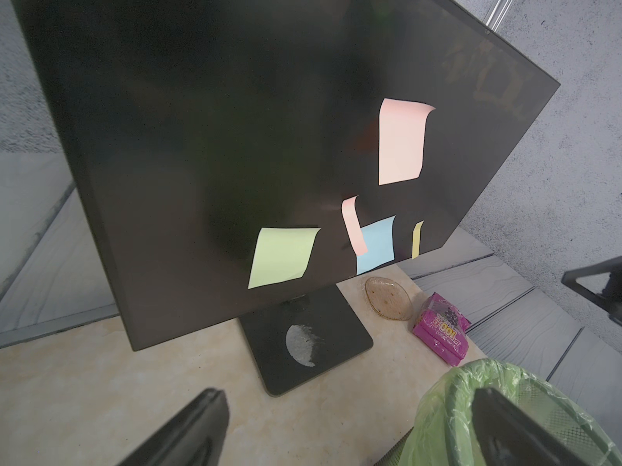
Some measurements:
Estimate the true distance between the surface at (311,368) and the surface at (210,213).
357 millimetres
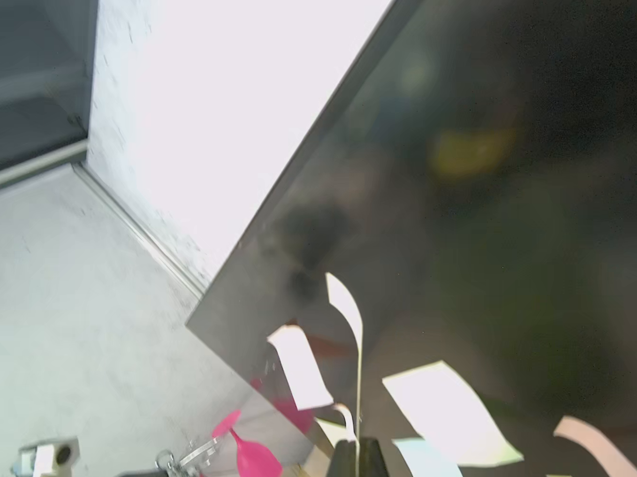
Estimate the true distance between the surface at (553,355) and the surface at (580,316).
28 millimetres
